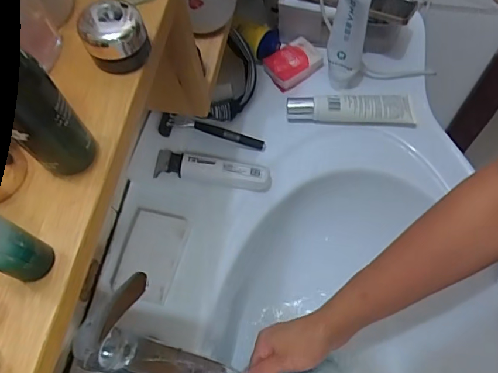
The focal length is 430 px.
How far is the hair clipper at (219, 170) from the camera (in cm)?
55.5
